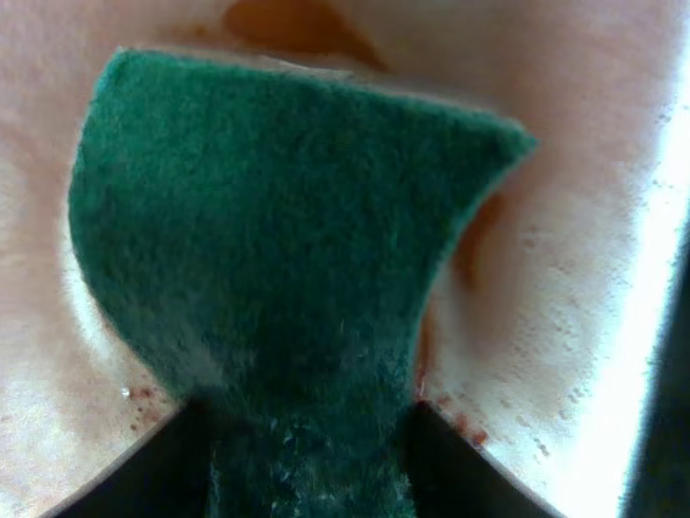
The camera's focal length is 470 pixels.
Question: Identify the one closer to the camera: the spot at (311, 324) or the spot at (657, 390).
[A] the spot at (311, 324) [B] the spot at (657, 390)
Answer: [A] the spot at (311, 324)

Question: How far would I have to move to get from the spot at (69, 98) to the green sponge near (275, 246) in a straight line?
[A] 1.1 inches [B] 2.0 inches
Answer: [B] 2.0 inches

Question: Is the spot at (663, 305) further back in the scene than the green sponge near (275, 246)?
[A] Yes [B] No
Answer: [A] Yes

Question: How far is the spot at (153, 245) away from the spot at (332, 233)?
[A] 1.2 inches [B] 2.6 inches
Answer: [A] 1.2 inches

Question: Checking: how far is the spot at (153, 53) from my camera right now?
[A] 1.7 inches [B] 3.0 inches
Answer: [B] 3.0 inches

